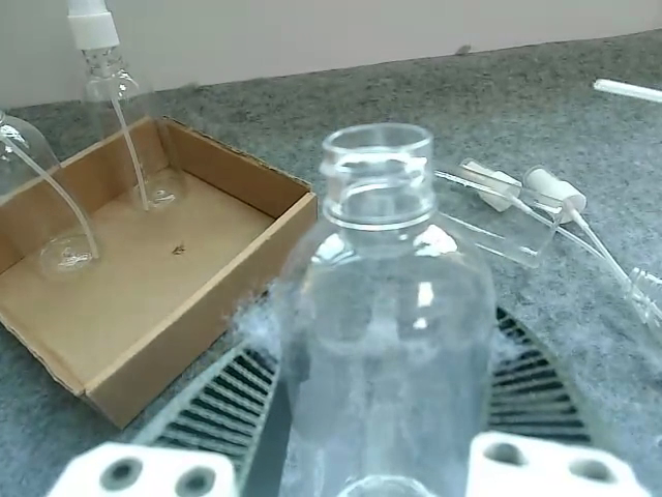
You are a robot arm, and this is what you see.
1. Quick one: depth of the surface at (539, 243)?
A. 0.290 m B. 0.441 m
A
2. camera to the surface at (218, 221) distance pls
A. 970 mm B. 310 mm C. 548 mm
B
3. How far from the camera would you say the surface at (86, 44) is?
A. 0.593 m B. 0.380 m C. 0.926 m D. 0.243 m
D
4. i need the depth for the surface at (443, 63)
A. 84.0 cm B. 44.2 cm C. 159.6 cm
B
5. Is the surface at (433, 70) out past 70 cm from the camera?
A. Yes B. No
B
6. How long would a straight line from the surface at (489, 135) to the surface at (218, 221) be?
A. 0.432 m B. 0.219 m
B
